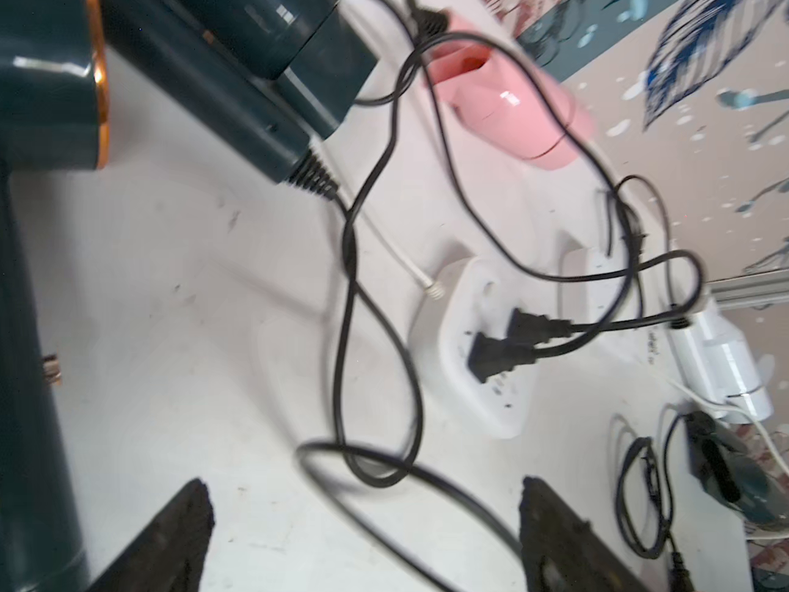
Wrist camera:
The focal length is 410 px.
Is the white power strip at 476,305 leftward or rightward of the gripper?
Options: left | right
right

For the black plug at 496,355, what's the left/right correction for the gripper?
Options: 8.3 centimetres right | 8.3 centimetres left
8.3 centimetres right

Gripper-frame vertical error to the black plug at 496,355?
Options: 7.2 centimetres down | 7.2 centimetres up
7.2 centimetres down

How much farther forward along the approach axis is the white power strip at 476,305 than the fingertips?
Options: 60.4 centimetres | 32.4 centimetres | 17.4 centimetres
17.4 centimetres

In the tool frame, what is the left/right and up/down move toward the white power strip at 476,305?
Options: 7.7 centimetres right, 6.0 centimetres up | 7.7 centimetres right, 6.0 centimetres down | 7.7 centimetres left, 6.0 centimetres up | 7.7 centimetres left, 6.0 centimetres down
7.7 centimetres right, 6.0 centimetres down

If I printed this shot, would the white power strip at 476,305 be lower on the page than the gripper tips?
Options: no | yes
no

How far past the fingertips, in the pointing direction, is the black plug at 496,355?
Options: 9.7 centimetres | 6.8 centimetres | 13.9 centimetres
13.9 centimetres

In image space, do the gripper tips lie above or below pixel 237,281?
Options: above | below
below

